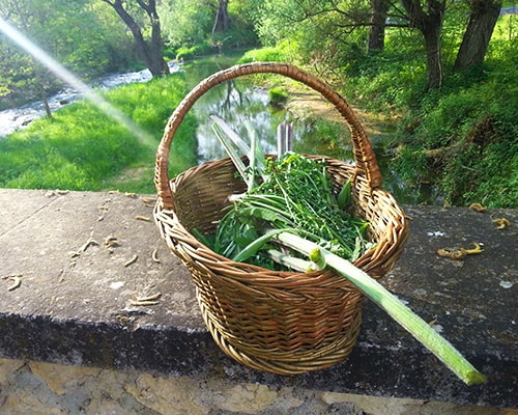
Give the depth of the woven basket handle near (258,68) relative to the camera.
97.4 cm.
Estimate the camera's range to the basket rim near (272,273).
79.9 cm.
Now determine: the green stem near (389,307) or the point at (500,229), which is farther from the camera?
The point at (500,229).
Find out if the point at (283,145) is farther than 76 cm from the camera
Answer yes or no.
Yes.
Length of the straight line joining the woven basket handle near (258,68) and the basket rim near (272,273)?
34.1 cm.
